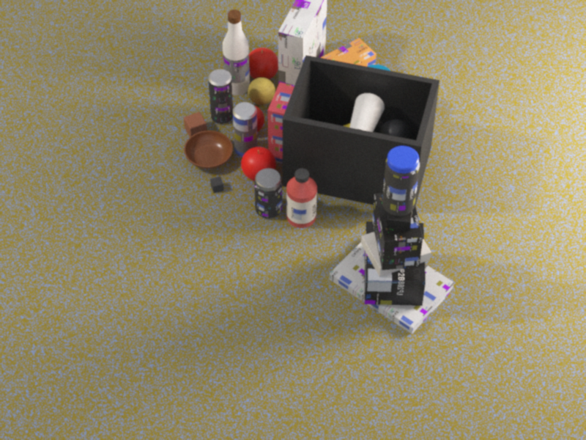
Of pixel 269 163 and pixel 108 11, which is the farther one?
pixel 108 11

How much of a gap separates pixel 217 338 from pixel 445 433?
0.504 metres

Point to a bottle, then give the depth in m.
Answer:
(301,199), 2.820 m

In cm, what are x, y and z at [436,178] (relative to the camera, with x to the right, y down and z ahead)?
(32.5, -9.3, 298.6)

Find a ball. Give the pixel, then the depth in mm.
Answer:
[261,91], 3078 mm

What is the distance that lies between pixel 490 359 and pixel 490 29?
3.188ft

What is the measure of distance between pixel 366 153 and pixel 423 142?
0.126m

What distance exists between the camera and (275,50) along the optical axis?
3242mm

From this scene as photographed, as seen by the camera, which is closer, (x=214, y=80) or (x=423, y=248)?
(x=423, y=248)

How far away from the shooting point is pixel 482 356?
8.825 feet

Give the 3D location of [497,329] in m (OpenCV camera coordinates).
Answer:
(0.422, 0.226, 2.731)

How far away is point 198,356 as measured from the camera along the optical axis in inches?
105.85

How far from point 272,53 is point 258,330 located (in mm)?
744

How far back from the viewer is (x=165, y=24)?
3.298 meters

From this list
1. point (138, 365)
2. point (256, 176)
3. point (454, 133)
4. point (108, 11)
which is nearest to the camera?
point (138, 365)

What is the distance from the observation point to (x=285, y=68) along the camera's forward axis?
10.110 ft

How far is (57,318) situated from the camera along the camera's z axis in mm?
2745

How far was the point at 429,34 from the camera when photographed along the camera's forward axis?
10.760 ft

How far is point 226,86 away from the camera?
2.992 meters
